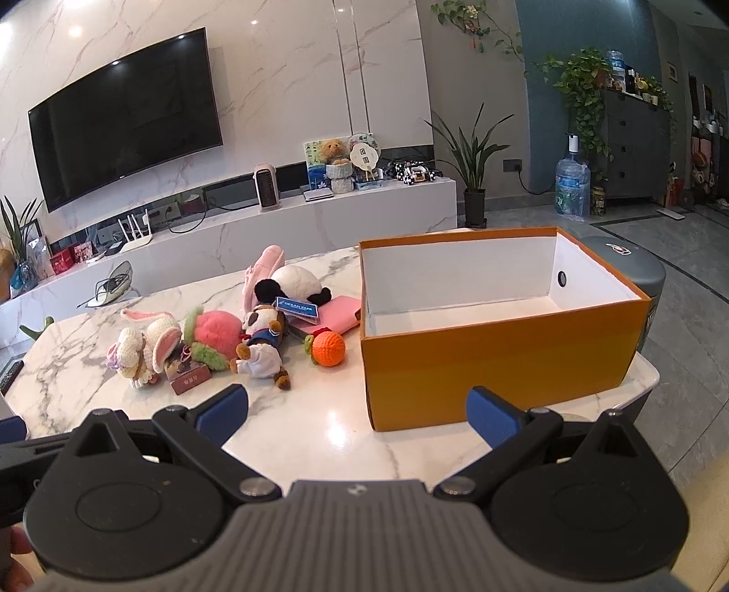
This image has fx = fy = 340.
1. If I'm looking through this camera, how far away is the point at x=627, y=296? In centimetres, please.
28cm
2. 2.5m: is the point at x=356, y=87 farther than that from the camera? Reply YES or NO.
NO
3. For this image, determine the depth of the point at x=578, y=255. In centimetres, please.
38cm
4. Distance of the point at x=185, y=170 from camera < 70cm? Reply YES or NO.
NO
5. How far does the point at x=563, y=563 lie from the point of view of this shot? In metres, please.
0.03m
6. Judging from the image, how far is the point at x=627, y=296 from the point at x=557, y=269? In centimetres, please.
16cm
